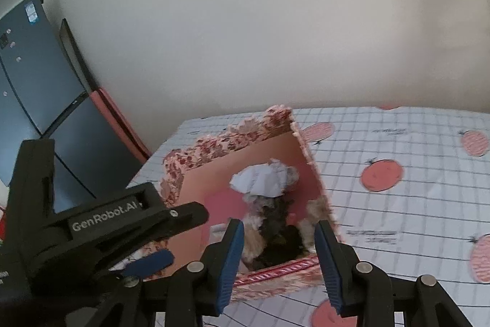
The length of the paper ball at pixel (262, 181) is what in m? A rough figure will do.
0.08
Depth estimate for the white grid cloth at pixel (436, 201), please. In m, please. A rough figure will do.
0.24
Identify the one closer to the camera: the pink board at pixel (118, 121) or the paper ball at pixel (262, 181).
paper ball
